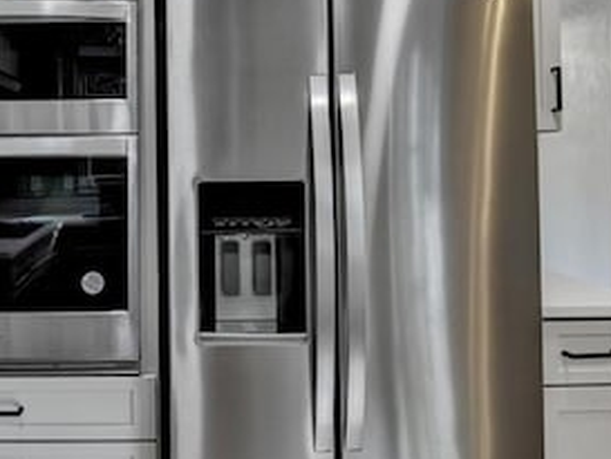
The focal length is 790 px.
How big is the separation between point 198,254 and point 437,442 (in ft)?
2.43

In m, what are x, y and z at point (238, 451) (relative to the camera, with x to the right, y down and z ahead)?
(-0.17, 0.54, 2.00)

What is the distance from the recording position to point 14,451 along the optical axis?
2.03 m

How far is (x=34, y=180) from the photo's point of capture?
6.44ft

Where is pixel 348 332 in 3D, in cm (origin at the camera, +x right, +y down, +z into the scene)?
(9, 24, 194)

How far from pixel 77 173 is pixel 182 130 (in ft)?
1.03

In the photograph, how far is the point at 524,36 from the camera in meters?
2.04

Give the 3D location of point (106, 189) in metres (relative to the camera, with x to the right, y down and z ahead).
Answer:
(-0.52, -0.10, 1.99)

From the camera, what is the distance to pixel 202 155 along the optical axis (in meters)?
1.92

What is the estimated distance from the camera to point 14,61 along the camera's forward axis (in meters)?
1.93

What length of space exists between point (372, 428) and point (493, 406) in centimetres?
30

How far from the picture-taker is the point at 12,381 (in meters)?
2.01

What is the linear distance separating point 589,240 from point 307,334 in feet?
11.8

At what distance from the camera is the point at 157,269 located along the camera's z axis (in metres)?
2.06

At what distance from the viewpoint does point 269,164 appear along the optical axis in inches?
76.6

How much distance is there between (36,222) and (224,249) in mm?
499

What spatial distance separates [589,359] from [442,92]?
913mm

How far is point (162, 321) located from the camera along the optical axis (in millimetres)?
2076
